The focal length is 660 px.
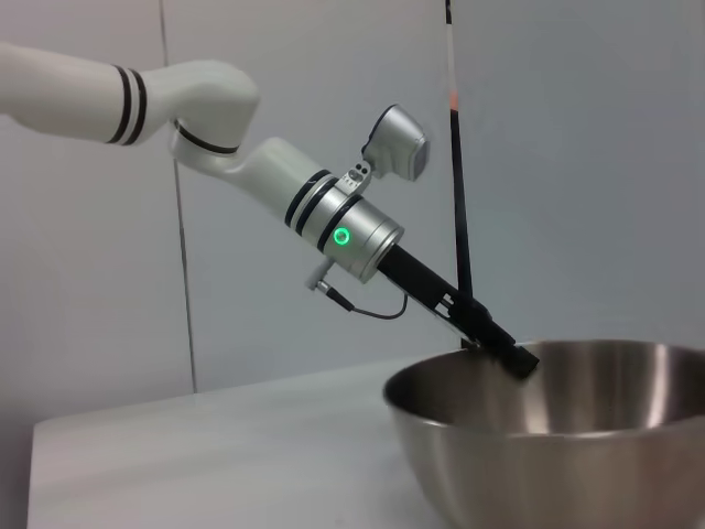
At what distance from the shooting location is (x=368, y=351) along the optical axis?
0.95 metres

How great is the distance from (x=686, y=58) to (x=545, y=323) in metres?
0.35

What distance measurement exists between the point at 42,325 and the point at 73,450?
0.616ft

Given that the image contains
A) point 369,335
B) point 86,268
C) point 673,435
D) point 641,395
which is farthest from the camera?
point 369,335

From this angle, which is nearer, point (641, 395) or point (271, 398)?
point (641, 395)

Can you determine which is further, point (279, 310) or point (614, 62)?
point (279, 310)

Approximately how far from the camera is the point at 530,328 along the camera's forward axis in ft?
2.89

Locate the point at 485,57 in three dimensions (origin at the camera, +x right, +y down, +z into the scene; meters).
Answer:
(0.169, -0.281, 0.904)

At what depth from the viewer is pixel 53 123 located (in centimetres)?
45.6

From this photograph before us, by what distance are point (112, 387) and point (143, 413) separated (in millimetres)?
69

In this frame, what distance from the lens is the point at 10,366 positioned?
0.76 metres

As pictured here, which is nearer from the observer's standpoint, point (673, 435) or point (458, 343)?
point (673, 435)

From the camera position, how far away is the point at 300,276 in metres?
0.90

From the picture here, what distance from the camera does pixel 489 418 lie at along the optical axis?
52.6 centimetres

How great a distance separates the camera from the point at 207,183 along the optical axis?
0.84 metres

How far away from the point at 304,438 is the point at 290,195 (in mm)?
240

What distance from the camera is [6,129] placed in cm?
74.9

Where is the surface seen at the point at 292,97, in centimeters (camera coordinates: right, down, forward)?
(-8.9, -22.2, 88.0)

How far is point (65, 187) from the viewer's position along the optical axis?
775 millimetres

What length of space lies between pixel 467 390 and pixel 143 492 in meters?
0.27

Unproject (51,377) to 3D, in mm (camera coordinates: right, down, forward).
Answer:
(-357, 129, 779)

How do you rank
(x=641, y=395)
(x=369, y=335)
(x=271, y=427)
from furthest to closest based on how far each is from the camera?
(x=369, y=335)
(x=271, y=427)
(x=641, y=395)

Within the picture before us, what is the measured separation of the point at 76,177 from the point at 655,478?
0.68m
